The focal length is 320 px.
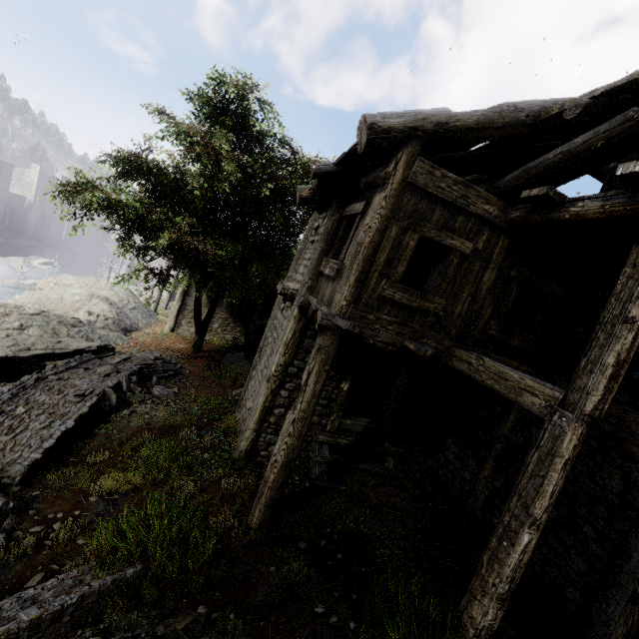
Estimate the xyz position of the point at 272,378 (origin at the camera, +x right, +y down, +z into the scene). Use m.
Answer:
(-1.15, 1.44, 7.74)

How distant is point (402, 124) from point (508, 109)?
76.9 inches

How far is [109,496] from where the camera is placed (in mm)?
6199

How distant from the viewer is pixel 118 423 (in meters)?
8.90

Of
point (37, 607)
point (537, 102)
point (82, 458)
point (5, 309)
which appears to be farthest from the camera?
point (5, 309)

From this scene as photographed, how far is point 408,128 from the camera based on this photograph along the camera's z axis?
5.07m

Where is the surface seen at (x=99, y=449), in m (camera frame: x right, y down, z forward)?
(-5.29, 3.13, 7.67)

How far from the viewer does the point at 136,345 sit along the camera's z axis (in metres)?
17.2

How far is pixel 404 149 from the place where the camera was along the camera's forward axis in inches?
206

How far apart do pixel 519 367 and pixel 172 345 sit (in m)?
17.6

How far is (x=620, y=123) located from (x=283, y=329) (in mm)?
6973

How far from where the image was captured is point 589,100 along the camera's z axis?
4723 millimetres

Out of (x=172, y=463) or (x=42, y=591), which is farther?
(x=172, y=463)

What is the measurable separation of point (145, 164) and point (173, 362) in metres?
8.32

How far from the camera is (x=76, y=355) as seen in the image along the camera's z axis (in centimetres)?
1269

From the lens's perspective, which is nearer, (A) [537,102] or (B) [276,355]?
(A) [537,102]

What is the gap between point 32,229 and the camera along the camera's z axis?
58.0 metres

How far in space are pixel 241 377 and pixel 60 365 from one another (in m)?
6.37

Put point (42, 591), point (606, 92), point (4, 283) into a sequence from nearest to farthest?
point (42, 591) → point (606, 92) → point (4, 283)

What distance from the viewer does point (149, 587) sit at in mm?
4332

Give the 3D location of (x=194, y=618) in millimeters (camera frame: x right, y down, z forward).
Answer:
(-1651, 3941, 4211)

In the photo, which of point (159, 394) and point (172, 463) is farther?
point (159, 394)

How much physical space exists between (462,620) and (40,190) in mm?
78663
